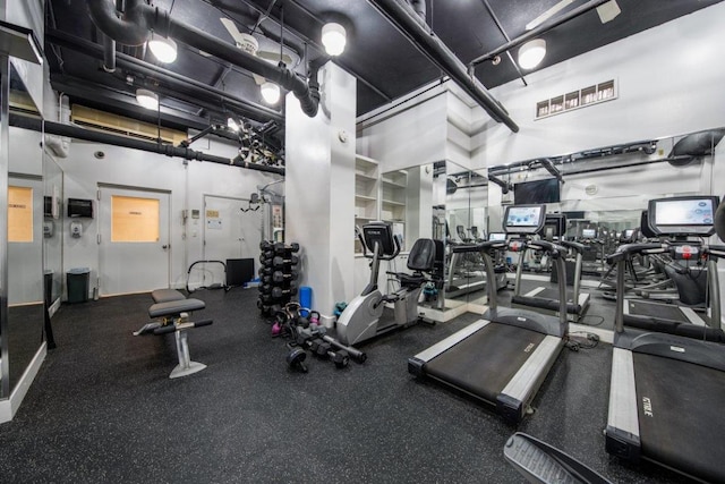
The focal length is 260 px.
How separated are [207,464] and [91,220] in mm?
6018

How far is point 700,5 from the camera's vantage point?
9.68ft

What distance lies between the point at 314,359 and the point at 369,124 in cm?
454

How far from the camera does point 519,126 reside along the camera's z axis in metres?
4.36

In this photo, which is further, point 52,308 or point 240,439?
point 52,308

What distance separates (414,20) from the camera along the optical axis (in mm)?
2320

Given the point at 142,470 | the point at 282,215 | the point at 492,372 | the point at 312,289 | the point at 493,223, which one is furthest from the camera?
the point at 282,215

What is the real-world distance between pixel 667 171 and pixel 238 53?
5.46 m

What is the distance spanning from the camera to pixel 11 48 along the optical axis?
1706 millimetres

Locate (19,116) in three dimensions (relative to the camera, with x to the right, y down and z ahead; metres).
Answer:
(-2.90, -1.07, 2.19)

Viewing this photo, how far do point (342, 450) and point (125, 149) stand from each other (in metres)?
6.98

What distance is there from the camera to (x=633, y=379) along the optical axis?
1.94 m

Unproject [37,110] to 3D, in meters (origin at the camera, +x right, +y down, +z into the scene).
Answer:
(-3.25, -1.31, 2.58)

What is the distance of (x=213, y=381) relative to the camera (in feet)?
7.50

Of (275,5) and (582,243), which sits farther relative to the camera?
(582,243)

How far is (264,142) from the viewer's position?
18.7 feet

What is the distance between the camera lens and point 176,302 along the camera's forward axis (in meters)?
2.63

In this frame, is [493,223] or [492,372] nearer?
[492,372]

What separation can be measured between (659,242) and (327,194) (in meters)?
3.75

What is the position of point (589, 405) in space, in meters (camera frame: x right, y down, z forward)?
(1.72, 1.23, 1.95)

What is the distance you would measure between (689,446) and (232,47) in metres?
4.48

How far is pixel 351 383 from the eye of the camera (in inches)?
87.7

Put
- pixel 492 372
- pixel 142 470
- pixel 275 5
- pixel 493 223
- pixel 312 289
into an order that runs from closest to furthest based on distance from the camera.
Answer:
pixel 142 470, pixel 492 372, pixel 275 5, pixel 312 289, pixel 493 223
